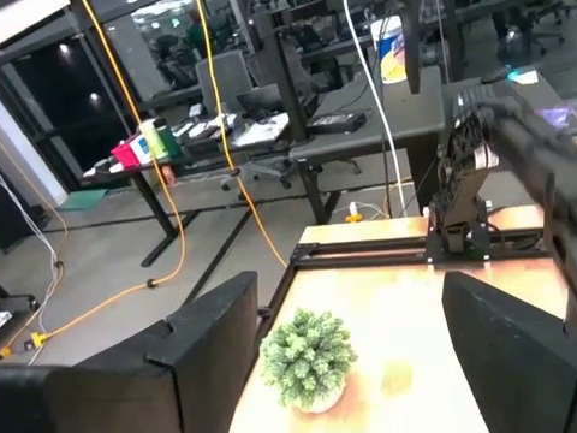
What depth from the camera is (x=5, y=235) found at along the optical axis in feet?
14.543

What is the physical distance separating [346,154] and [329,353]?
0.728 meters

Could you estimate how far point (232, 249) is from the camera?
306.9cm

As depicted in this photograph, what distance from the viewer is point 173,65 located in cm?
432.4

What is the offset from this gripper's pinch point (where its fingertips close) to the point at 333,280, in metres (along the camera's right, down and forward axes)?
(0.084, 0.123, 0.752)

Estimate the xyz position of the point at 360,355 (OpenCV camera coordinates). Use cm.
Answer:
(12.5, 24.2, 66.6)

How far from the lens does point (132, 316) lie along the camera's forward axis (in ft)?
8.951

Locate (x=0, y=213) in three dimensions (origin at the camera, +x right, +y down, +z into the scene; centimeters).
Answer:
(-308.7, -3.1, 438.6)

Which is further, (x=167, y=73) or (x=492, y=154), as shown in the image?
(x=167, y=73)

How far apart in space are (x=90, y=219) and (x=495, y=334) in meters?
5.299

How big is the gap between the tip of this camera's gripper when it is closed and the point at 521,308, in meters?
0.044

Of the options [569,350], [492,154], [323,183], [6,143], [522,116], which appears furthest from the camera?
[6,143]

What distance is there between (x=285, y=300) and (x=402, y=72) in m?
1.064

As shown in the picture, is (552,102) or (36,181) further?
(36,181)

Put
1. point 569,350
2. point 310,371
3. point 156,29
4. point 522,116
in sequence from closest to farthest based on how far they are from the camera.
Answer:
point 569,350 → point 522,116 → point 310,371 → point 156,29

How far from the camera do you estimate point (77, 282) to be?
11.400 feet

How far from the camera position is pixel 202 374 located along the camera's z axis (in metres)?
0.060

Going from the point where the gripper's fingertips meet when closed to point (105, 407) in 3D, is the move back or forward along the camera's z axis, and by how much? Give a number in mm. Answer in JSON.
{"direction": "back", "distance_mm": 69}

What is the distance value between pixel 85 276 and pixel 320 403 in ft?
11.359

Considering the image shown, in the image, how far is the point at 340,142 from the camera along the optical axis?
1.172 metres

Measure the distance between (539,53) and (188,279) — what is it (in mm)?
3737

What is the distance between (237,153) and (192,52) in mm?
2459

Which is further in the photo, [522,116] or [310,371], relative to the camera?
[310,371]

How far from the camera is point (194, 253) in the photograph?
3240mm

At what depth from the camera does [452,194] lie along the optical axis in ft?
2.080

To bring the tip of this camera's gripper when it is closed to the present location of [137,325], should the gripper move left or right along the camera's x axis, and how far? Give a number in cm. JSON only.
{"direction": "left", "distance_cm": 100.1}

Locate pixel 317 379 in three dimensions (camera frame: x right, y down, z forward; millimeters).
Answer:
(42, 229, 540)
